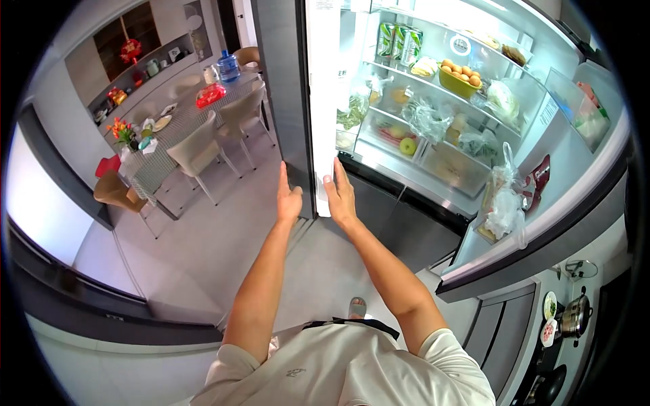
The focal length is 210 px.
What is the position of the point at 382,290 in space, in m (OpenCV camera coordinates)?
(0.128, 0.187, 0.417)

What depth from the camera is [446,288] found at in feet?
1.947

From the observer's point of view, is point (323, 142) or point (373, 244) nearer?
point (373, 244)

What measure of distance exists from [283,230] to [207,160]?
1.378 metres

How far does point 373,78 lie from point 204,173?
1.988 meters

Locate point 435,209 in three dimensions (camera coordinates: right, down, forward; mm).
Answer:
(524, 20, 873)

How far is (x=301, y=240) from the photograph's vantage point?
5.234ft

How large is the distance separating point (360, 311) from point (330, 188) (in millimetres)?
1163

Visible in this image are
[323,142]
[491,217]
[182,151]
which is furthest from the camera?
[182,151]

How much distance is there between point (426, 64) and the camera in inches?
24.64

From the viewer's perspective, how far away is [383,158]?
927 millimetres

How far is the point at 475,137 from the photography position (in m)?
0.607

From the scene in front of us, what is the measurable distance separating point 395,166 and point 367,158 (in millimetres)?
137

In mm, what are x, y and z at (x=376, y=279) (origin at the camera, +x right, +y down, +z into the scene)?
(116, 164, 430)

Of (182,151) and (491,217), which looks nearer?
(491,217)

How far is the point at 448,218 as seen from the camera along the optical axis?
2.796ft

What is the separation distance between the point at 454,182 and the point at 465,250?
0.316m

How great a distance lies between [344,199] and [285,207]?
0.466 feet

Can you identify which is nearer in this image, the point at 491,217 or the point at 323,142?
the point at 491,217

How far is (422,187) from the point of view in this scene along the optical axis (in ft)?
2.874

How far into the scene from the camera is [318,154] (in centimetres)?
51.9

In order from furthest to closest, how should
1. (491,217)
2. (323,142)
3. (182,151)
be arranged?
(182,151) → (323,142) → (491,217)

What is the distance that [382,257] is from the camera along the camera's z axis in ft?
1.387
